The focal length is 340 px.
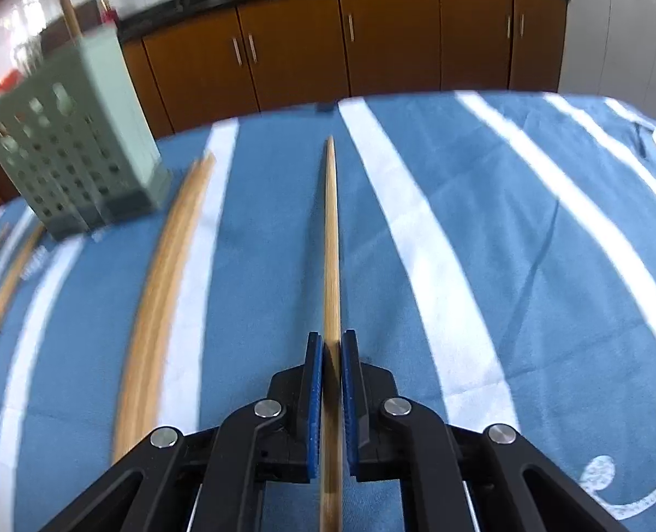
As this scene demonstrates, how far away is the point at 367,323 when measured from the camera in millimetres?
150

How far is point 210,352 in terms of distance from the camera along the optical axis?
14.9 cm

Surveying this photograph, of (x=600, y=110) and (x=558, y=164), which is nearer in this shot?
(x=558, y=164)

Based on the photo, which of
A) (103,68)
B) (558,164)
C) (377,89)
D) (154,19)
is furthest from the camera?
(377,89)

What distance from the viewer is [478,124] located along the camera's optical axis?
0.27 m

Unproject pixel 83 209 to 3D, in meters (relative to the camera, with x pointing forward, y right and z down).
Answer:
(0.218, -0.198, -0.045)

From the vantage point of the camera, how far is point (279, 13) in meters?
0.97

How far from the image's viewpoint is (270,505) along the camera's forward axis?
0.332 ft

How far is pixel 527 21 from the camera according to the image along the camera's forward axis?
1.03 m

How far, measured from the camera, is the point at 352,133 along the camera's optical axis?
0.27 metres

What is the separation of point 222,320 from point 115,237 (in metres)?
0.13

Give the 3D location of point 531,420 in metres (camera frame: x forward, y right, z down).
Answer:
(0.108, 0.081, 0.063)

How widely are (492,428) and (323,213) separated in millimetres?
160

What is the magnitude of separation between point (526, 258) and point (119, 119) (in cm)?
26.7

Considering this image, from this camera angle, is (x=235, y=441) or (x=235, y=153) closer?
(x=235, y=441)

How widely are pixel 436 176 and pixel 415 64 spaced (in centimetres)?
128.7

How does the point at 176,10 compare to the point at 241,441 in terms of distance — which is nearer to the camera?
the point at 241,441

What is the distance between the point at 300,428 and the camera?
75mm

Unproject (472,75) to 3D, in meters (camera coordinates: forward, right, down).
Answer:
(1.251, 0.655, -0.861)

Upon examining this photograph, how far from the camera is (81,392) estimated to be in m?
0.14

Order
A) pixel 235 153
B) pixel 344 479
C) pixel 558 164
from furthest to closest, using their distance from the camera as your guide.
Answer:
pixel 235 153
pixel 558 164
pixel 344 479

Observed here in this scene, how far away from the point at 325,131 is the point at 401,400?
0.25 metres

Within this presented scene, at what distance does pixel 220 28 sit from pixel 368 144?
1.14 metres
